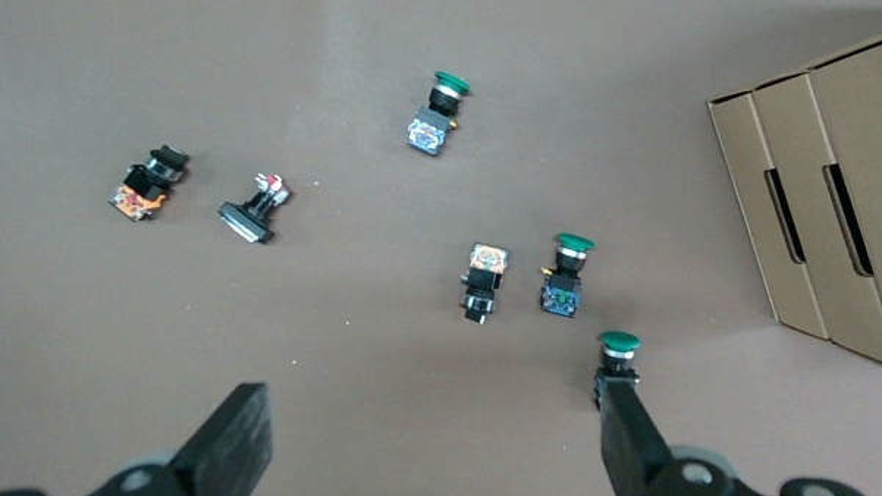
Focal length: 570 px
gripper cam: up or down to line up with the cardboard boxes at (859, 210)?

up

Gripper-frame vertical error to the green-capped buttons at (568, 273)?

down by 6.2 cm

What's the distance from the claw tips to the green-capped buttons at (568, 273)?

approximately 41.5 cm

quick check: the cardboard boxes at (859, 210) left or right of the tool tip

right

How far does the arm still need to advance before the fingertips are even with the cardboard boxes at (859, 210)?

approximately 24.6 cm

